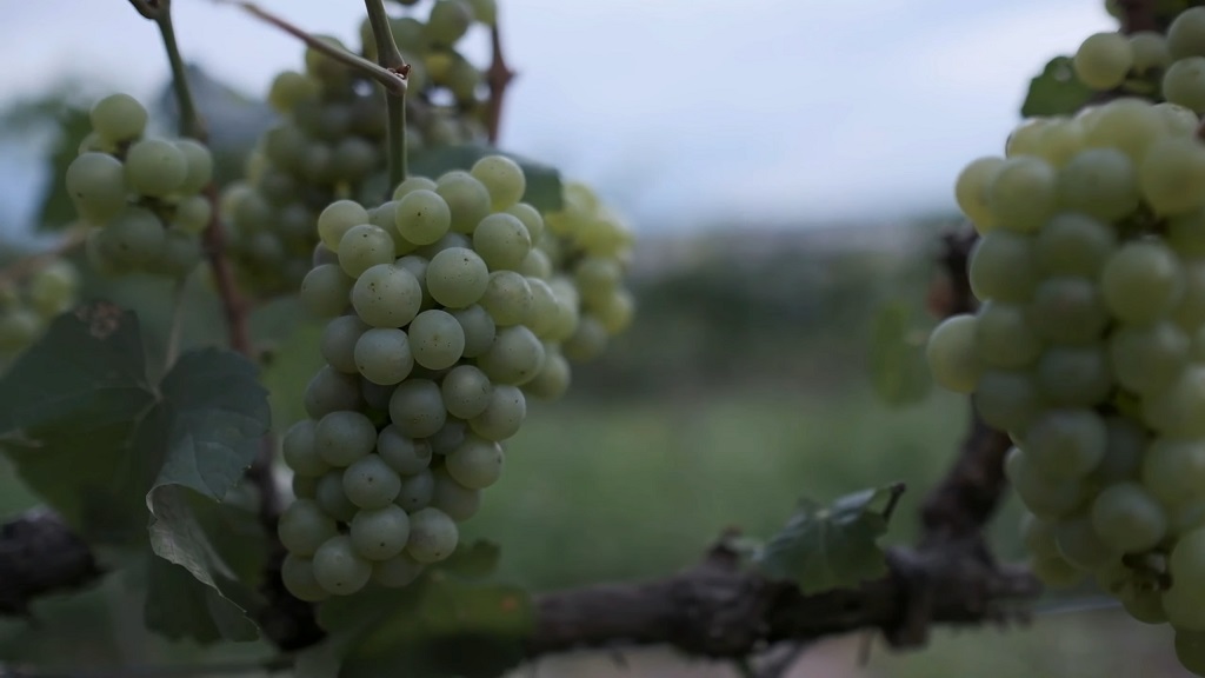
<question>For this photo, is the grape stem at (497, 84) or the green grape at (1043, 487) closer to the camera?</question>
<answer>The green grape.</answer>
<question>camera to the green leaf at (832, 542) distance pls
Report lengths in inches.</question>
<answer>About 14 inches.</answer>
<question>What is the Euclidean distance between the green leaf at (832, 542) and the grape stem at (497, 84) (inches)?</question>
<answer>About 6 inches.</answer>
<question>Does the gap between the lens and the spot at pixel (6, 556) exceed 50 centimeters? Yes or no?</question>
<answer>No.</answer>
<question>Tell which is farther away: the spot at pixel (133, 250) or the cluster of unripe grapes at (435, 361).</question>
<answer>The spot at pixel (133, 250).</answer>
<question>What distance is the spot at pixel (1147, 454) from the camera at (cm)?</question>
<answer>About 26 centimeters.</answer>
